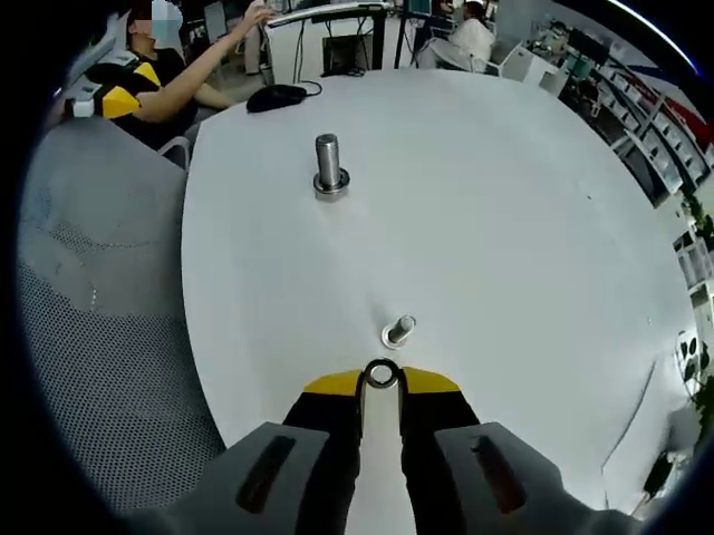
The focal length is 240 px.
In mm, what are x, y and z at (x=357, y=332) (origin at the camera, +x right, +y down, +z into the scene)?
(-12, 54, 179)

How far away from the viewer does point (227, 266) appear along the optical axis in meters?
0.199

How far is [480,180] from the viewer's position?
256 millimetres

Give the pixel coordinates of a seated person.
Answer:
(170, 103)

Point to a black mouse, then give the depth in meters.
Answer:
[277,97], 0.309 meters

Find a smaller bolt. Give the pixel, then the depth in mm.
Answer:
(399, 330), 132 mm

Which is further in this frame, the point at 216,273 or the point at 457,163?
the point at 457,163

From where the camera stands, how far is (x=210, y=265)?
19.8 centimetres

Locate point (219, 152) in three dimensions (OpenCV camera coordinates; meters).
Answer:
(-0.238, -0.173, 0.276)

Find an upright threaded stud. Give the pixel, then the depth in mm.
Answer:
[327, 165], 197 mm

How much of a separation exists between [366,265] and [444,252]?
74 mm

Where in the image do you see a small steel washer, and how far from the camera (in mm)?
[380, 375], 120 mm

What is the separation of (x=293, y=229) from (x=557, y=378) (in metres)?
0.305

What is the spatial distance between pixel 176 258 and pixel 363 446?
285 mm

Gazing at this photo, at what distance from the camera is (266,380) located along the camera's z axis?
15.9 cm

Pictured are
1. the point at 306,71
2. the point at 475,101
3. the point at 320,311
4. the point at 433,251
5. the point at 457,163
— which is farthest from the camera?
the point at 306,71

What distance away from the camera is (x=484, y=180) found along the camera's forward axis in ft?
0.842

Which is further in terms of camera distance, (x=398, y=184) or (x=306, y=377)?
(x=398, y=184)

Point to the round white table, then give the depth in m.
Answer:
(502, 200), 0.244 m

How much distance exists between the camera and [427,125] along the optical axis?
303 millimetres

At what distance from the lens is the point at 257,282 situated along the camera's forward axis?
19.3cm

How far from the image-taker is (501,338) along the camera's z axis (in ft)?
0.583

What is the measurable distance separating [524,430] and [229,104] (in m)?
1.169
